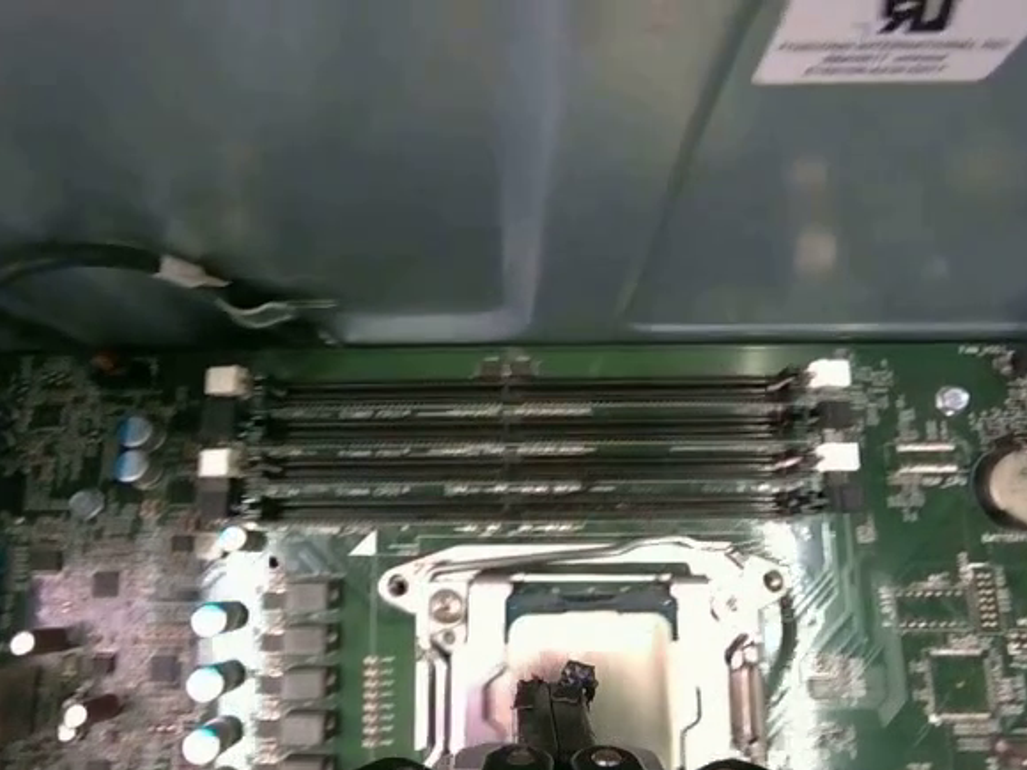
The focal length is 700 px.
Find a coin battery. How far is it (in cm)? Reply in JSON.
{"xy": [1020, 482], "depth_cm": 17.9}
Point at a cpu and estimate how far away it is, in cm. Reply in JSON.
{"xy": [627, 652], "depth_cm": 16.9}
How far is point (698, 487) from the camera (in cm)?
18.2
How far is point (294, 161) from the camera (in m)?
0.112
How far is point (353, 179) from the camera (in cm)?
11.7
